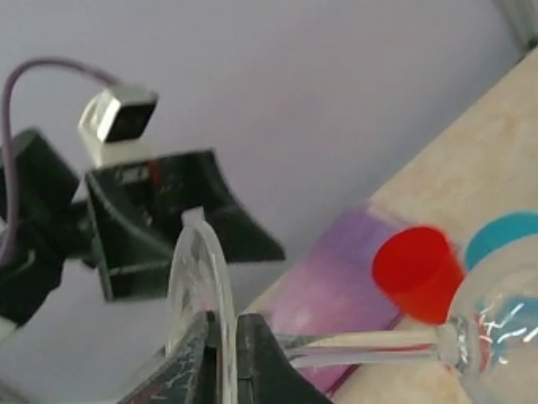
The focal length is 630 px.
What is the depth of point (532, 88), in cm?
91.4
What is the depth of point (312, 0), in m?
0.914
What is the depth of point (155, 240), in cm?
44.1
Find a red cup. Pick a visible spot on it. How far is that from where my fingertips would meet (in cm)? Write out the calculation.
Where the fingertips would meet: at (234, 311), depth ≈ 14.9 cm
Red cup: at (425, 288), depth ≈ 58.7 cm
Forward = object depth - fingertip depth = 58.7 - 14.9 = 43.8 cm
Right of the fingertips ≈ 16.9 cm
Down from the fingertips ≈ 3.9 cm
Straight-line distance = √(forward² + right² + down²) = √(43.8² + 16.9² + 3.9²) = 47.1 cm
